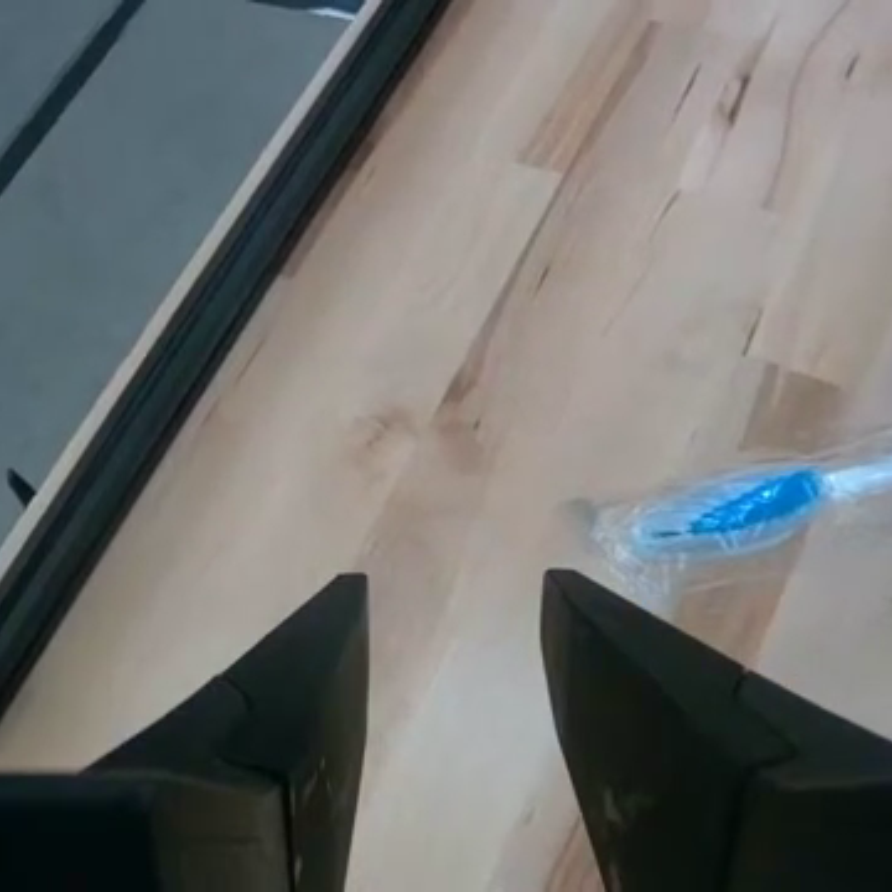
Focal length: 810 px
[request] how far is the blue brush seen at column 744, row 511 away from the gripper tips
1) 153 mm 2) 49 mm 3) 87 mm
[reply] 2
